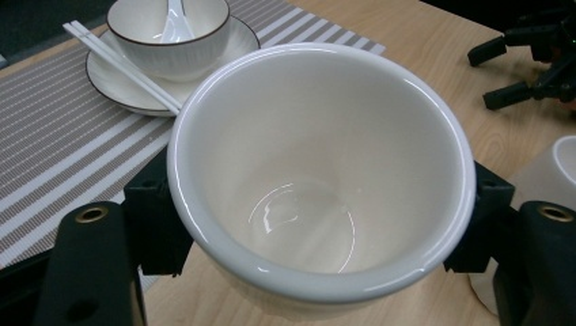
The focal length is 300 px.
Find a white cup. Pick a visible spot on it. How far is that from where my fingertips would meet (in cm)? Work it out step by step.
Where the fingertips would meet: pixel (301, 150), depth ≈ 10.8 cm
White cup: pixel (319, 177), depth ≈ 12.9 cm
Forward = object depth − fingertip depth = 12.9 − 10.8 = 2.1 cm
Right of the fingertips ≈ 0.9 cm
Down from the fingertips ≈ 1.1 cm
Straight-line distance = √(forward² + right² + down²) = √(2.1² + 0.9² + 1.1²) = 2.5 cm
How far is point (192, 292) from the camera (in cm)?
21.4
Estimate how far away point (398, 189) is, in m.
0.097
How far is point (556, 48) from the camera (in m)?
0.330
